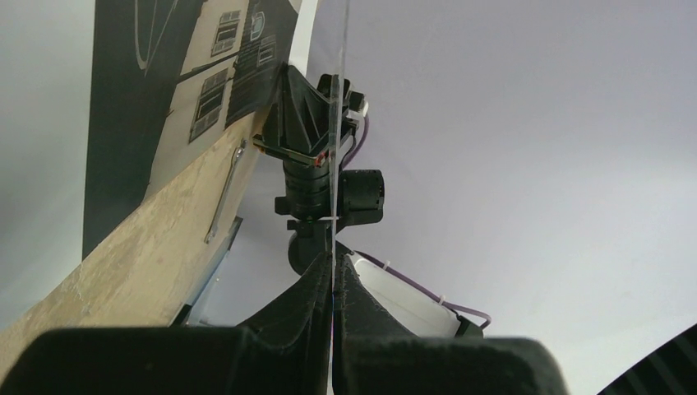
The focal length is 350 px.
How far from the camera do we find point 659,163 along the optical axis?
0.558 m

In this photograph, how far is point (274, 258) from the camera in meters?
0.690

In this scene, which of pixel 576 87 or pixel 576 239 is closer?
pixel 576 87

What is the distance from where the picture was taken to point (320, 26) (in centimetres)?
49.5

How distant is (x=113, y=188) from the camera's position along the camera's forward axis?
0.130 meters

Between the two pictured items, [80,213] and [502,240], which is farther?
[502,240]

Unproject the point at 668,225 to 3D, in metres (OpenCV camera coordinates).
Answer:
(0.548, 0.042, 0.608)

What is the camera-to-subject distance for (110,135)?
0.114 metres

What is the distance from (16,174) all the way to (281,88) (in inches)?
9.79

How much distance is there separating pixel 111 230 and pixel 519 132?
0.553m

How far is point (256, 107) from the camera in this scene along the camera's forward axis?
0.985 feet

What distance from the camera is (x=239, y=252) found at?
688 millimetres

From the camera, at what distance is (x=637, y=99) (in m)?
0.515

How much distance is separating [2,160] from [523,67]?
56.5 centimetres

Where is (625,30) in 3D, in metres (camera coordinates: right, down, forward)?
(0.371, -0.231, 0.476)

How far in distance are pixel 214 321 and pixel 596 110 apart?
2.716 ft

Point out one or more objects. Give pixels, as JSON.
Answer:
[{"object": "thin clear sheet", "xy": [337, 83]}]

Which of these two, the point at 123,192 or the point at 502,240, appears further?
the point at 502,240
